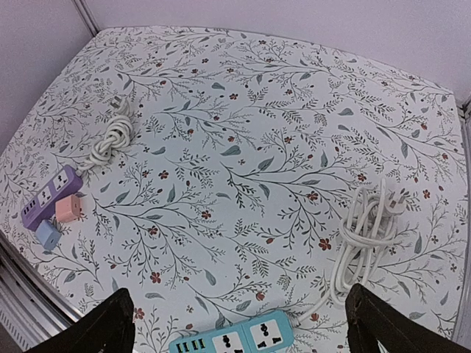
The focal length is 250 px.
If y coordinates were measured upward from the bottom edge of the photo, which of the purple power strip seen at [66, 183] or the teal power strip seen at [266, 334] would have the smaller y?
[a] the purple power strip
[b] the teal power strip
[b]
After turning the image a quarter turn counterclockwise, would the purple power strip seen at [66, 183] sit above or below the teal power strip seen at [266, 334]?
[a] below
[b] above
[a]
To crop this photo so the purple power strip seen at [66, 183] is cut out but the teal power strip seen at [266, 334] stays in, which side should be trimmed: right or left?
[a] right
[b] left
[b]
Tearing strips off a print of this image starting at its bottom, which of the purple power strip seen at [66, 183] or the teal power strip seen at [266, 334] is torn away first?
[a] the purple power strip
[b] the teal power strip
[b]
